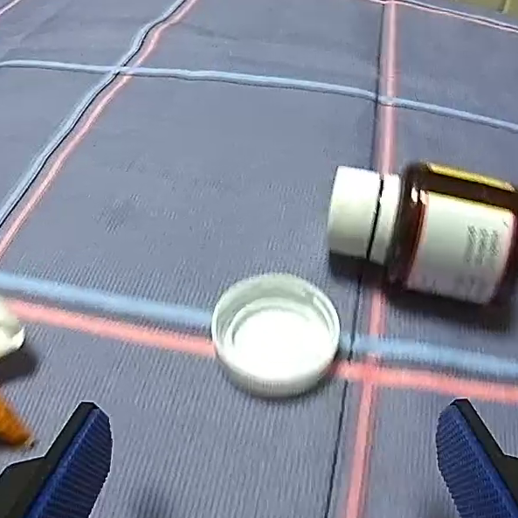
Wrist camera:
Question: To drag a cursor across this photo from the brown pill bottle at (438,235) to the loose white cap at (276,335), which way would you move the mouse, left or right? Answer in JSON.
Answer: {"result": "left"}

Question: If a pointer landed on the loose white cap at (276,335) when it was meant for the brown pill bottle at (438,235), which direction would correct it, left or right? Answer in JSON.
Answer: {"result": "right"}

